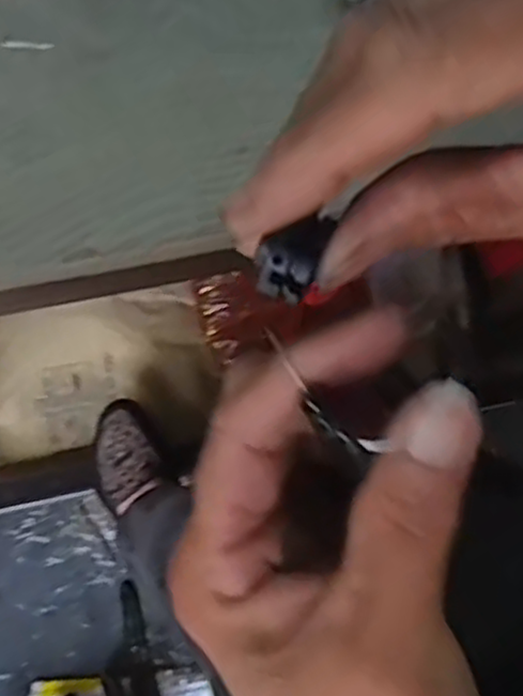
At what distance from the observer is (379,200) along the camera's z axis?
0.458 feet

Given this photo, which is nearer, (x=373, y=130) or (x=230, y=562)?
(x=373, y=130)

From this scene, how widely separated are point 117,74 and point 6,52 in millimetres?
52

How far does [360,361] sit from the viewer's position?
6.02 inches

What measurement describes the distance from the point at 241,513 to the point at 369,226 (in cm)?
6.6

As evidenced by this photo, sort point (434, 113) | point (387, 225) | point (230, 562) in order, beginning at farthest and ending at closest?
point (230, 562)
point (387, 225)
point (434, 113)

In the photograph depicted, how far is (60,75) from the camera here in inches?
13.32

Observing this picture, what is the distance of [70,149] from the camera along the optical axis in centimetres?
32.6

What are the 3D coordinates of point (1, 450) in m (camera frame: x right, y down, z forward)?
(-0.327, 0.128, 0.980)

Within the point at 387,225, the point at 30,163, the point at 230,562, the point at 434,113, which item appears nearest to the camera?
the point at 434,113

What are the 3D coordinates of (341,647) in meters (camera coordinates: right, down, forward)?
(0.015, 0.057, 0.153)

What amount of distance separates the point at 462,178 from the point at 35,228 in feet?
0.705

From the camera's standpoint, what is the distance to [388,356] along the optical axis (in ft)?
0.499

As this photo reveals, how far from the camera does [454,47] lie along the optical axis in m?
0.114

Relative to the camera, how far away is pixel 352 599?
0.512ft

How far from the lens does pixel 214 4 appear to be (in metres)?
0.355

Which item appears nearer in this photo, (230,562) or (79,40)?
(230,562)

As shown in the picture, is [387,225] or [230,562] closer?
[387,225]

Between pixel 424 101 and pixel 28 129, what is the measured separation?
0.254 metres

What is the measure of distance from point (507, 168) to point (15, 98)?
26.1 centimetres

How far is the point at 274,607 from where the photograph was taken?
6.58 inches

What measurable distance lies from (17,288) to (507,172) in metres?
0.217

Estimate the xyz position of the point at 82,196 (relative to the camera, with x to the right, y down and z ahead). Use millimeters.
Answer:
(-75, -64, 318)
